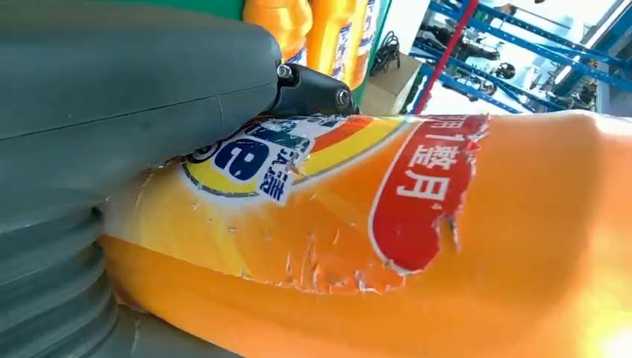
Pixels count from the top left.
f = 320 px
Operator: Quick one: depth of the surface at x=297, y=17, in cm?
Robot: Roughly 34.3 centimetres.
